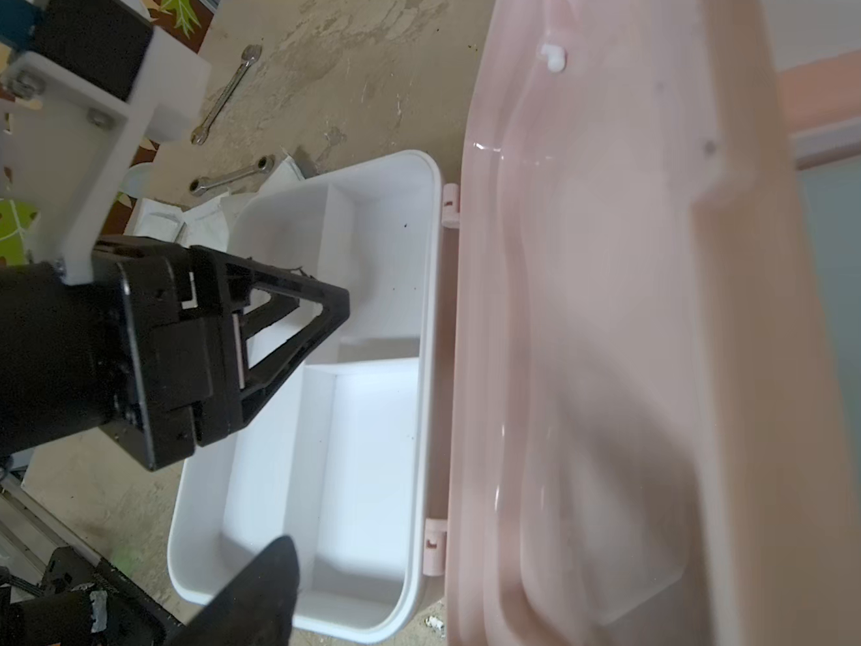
Q: Where does the pink lid located at <663, 568> sit, left or right, with respect to the gripper?
A: right
Q: how far up or down should you move the gripper, in its own frame, to line up on the pink lid located at <663, 568>?
A: down: 0.8 inches
Q: What's the remaining forward stroke to the pink lid located at <663, 568>?
A: ~0.5 inches
